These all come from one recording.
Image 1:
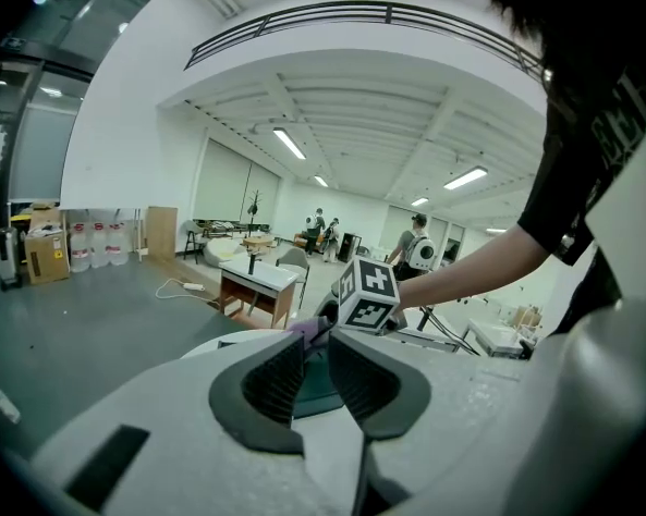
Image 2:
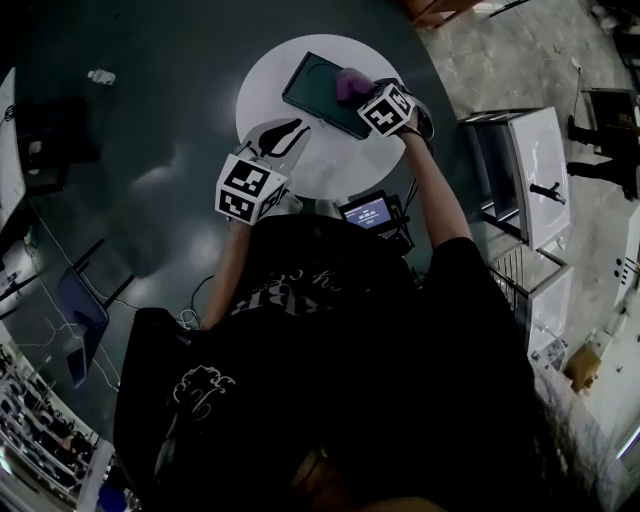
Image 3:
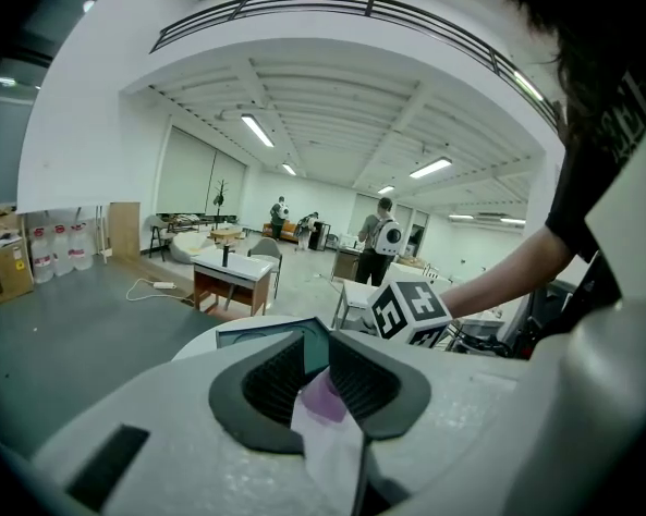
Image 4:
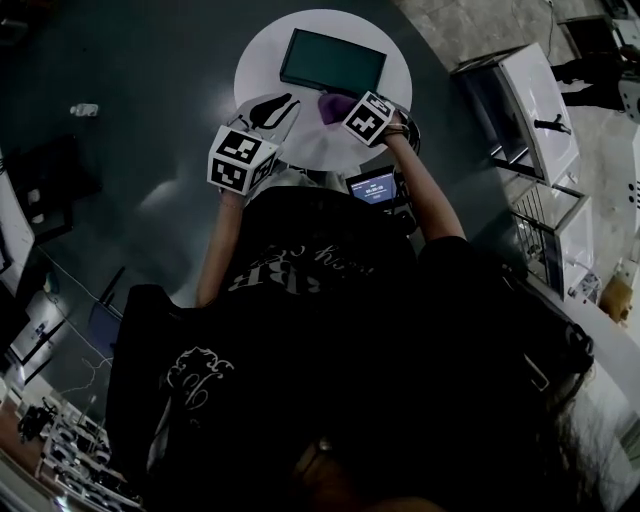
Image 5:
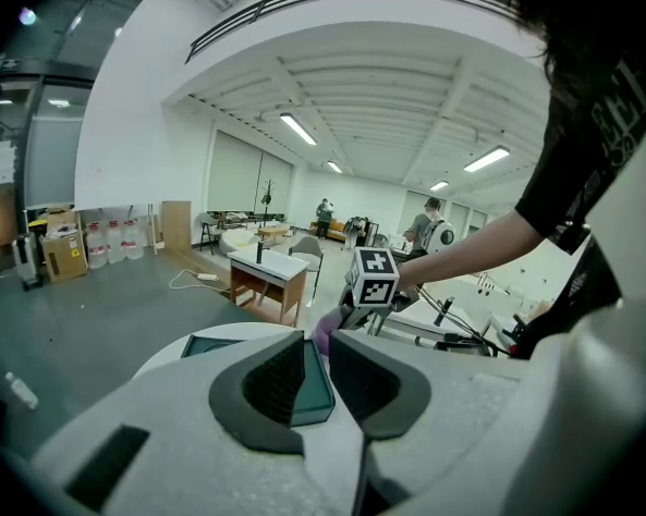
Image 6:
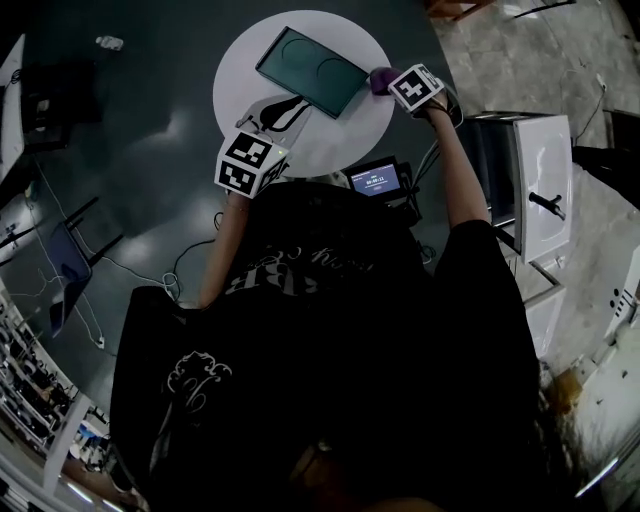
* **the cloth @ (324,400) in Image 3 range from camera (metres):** 0.21
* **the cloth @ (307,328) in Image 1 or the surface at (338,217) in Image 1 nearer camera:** cloth @ (307,328) in Image 1
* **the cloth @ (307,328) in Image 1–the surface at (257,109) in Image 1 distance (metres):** 3.29
